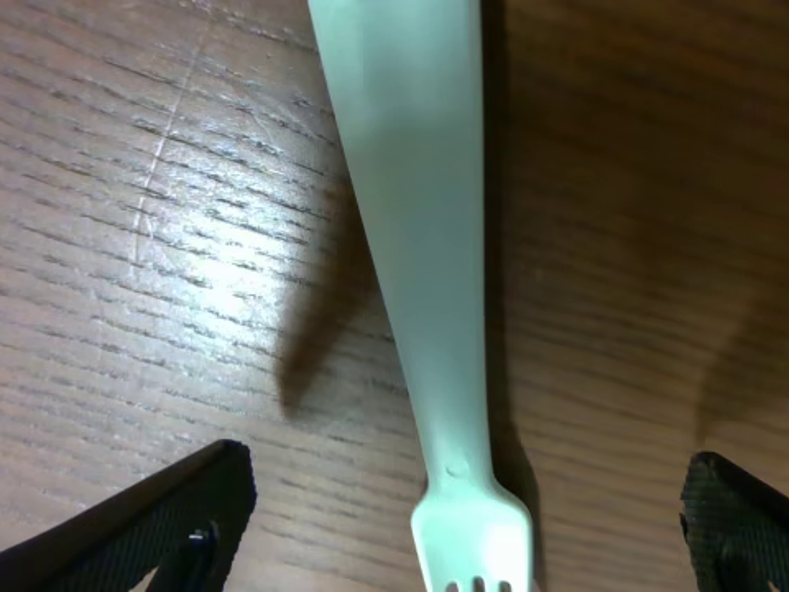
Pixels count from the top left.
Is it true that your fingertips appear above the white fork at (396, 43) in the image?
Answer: no
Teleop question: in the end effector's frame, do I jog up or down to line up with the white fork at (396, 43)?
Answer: up
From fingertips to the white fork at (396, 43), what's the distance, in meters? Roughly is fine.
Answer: 0.07 m
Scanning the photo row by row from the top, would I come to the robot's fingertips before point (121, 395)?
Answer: no
